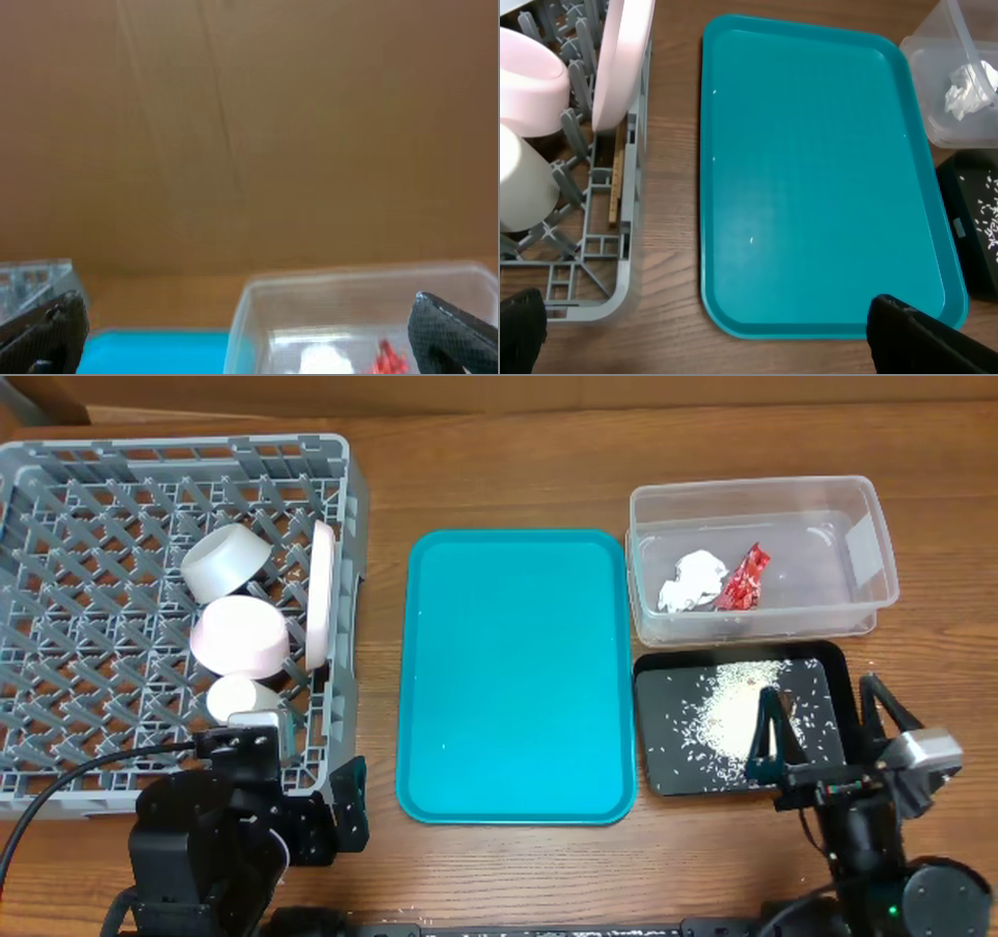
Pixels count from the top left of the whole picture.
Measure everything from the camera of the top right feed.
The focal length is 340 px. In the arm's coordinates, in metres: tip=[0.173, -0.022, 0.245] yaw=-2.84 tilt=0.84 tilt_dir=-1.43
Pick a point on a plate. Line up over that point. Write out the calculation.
Plate: pixel (624, 63)
Where the gripper would land: (659, 316)
Gap right in the image: about -0.041 m
Gap up in the image: about 0.168 m
Image right, in the arm's axes = (cos(yaw), sin(yaw)) = (cos(-2.84), sin(-2.84)) = (-0.955, -0.297)
Image up, in the arm's axes = (-sin(yaw), cos(yaw)) = (0.297, -0.955)
Move = gap right * image right + gap up * image up = -0.041 * (-0.955, -0.297) + 0.168 * (0.297, -0.955) = (0.089, -0.148) m
Target = tip + move = (0.173, -0.022) + (0.089, -0.148) = (0.262, -0.170) m
Length of the move = sqrt(0.089^2 + (-0.148)^2) = 0.173 m
Lined up to begin with (within 0.02 m)? 0.173 >= 0.02, so no
